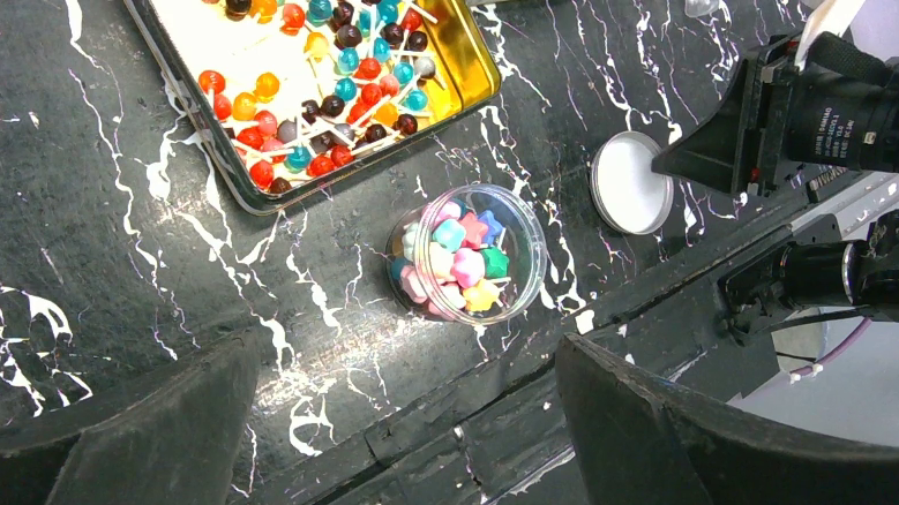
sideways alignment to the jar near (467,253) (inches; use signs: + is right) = 1.4
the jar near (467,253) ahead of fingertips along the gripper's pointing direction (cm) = 12.6
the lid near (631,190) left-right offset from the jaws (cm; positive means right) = 18.5
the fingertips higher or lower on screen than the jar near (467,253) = lower
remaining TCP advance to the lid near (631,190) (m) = 0.242
